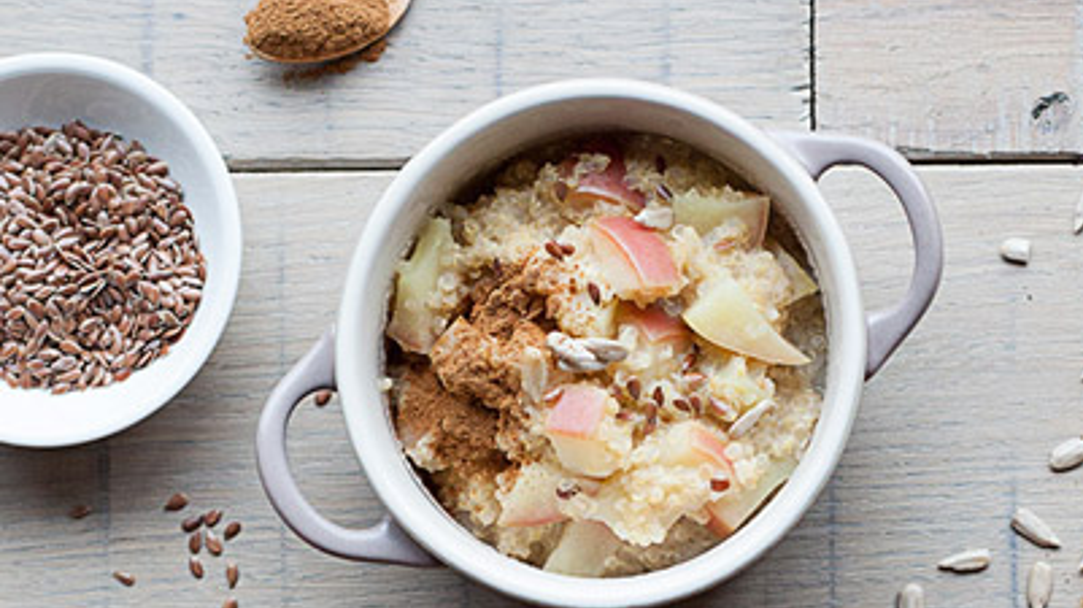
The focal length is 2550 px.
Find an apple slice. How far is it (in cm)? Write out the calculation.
Location: (419, 287)
Opposite edges: (403, 349), (438, 217)
Apparent size = sqrt((438 - 403)^2 + (349 - 217)^2) = 137 px
Actual size ≈ 2.7 cm
Distance from the camera = focal length * actual size / apparent size = 2550 * 2.7 / 137 = 50.3 cm
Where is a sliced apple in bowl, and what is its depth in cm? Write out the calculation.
Location: (738, 322)
Opposite edges: (698, 295), (806, 363)
Apparent size = sqrt((806 - 698)^2 + (363 - 295)^2) = 128 px
Actual size ≈ 2.5 cm
Distance from the camera = focal length * actual size / apparent size = 2550 * 2.5 / 128 = 49.8 cm
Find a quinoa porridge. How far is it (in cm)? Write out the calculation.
Location: (603, 355)
Opposite edges: (436, 495), (765, 214)
Apparent size = sqrt((765 - 436)^2 + (495 - 214)^2) = 433 px
Actual size ≈ 8.5 cm
Distance from the camera = focal length * actual size / apparent size = 2550 * 8.5 / 433 = 50.1 cm
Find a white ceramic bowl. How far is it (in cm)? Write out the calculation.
Location: (479, 158)
Opposite edges: (263, 476), (916, 179)
Apparent size = sqrt((916 - 263)^2 + (476 - 179)^2) = 717 px
Actual size ≈ 14.0 cm
Distance from the camera = focal length * actual size / apparent size = 2550 * 14.0 / 717 = 49.8 cm
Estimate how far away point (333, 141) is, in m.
0.55
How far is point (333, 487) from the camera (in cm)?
54.8
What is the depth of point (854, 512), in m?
0.55
